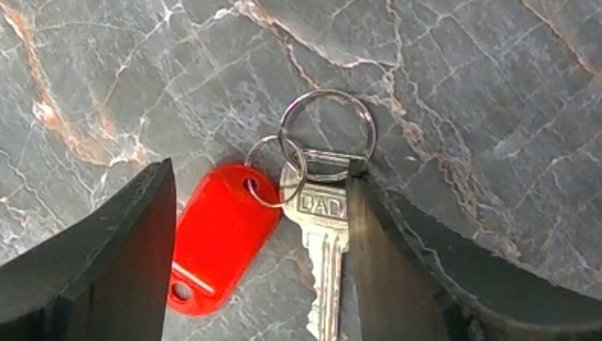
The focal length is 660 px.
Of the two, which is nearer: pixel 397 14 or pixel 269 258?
pixel 397 14

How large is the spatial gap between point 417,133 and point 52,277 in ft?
0.315

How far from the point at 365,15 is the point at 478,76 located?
0.095ft

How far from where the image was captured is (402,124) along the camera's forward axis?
156 mm

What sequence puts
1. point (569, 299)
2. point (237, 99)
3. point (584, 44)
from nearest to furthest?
point (569, 299), point (584, 44), point (237, 99)

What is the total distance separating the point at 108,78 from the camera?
6.67 inches

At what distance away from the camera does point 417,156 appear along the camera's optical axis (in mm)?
158

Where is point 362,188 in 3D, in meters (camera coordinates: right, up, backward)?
(0.012, -0.003, -0.132)

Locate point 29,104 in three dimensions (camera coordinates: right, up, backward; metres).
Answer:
(-0.075, 0.018, -0.177)

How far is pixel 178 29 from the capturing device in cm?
16.1

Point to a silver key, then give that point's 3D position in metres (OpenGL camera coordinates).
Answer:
(324, 244), at (0.006, -0.018, -0.169)

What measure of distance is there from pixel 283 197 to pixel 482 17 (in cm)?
6.5

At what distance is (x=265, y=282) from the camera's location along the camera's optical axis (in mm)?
177

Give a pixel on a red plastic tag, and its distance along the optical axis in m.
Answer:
[224,233], 0.171 m

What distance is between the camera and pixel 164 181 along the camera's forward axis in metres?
0.136

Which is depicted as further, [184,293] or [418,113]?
[184,293]

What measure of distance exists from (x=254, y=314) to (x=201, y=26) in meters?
0.078

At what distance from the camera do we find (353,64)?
0.506ft

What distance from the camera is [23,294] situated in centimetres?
7.7
